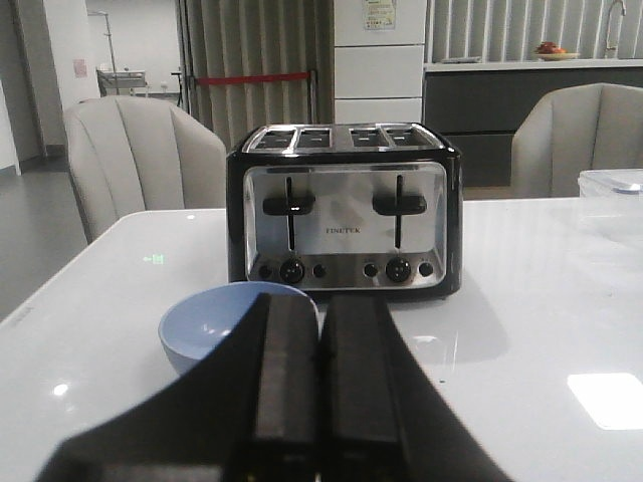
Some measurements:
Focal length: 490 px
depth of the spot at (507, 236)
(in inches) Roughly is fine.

30 inches

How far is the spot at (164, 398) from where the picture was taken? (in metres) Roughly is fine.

0.07 metres

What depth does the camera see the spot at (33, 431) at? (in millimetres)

384 millimetres

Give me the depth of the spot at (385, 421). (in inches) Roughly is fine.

3 inches

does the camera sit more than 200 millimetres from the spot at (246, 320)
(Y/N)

N

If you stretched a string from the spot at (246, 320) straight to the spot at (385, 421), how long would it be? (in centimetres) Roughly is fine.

4 centimetres

